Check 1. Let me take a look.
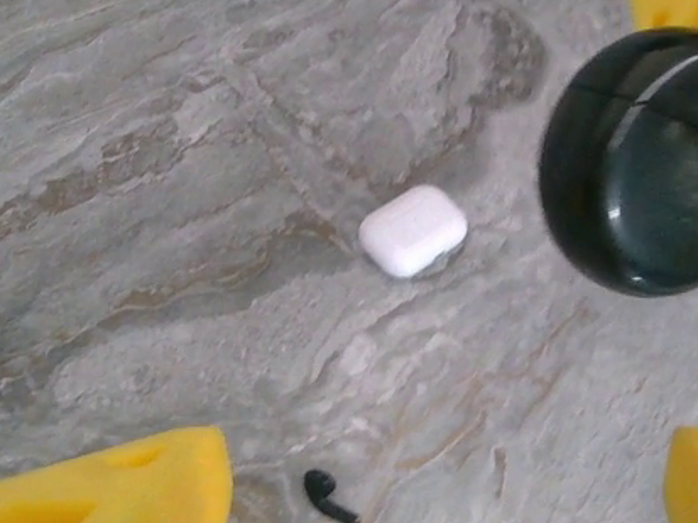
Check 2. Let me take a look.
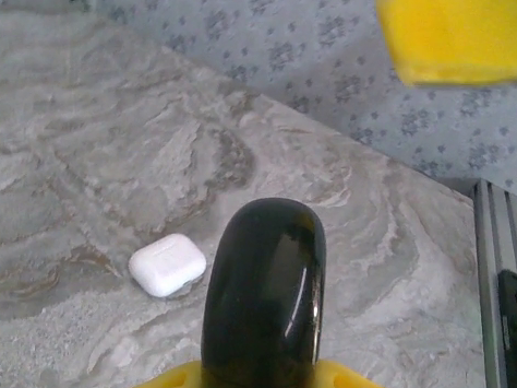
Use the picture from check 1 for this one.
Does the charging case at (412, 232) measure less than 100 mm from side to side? yes
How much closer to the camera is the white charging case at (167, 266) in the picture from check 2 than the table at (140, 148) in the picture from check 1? 84 mm
